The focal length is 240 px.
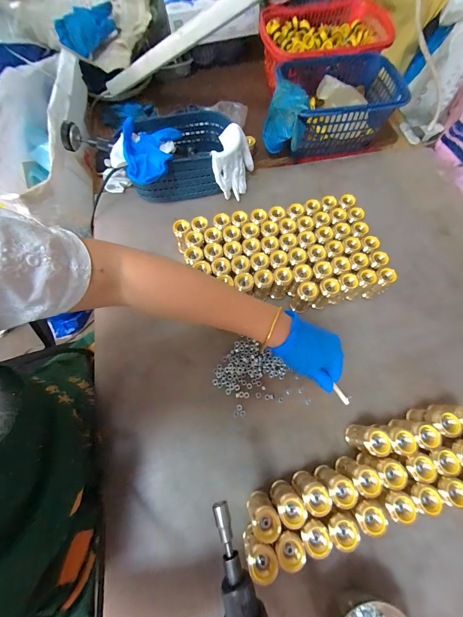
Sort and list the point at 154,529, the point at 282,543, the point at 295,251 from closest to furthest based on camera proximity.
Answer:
the point at 282,543, the point at 154,529, the point at 295,251

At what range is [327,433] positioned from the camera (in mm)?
350

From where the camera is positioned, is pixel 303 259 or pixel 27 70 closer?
pixel 303 259

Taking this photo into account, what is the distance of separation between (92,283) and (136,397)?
0.20 m

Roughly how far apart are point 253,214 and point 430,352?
362 millimetres

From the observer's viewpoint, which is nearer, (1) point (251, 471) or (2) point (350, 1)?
(1) point (251, 471)

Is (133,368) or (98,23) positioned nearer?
(133,368)

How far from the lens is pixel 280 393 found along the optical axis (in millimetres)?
374

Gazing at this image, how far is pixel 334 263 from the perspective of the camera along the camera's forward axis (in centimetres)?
40.2

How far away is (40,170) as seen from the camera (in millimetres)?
552

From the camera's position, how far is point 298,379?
38.2 cm

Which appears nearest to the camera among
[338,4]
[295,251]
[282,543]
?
[282,543]

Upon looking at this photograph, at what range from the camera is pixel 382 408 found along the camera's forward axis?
36.0 cm

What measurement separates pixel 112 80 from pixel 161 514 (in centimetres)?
85.5

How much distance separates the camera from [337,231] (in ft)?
1.39

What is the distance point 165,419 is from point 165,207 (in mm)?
414

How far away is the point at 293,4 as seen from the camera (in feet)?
1.72

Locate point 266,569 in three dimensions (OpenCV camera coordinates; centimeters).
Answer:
(3.7, 28.0, 26.1)

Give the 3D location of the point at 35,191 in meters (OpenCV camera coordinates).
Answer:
(-0.335, -0.200, 0.417)

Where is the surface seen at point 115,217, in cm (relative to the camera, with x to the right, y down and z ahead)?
(-24.0, -18.7, 50.3)

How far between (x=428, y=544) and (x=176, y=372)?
0.40 metres

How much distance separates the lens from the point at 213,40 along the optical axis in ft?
1.90

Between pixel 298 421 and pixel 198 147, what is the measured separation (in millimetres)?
596
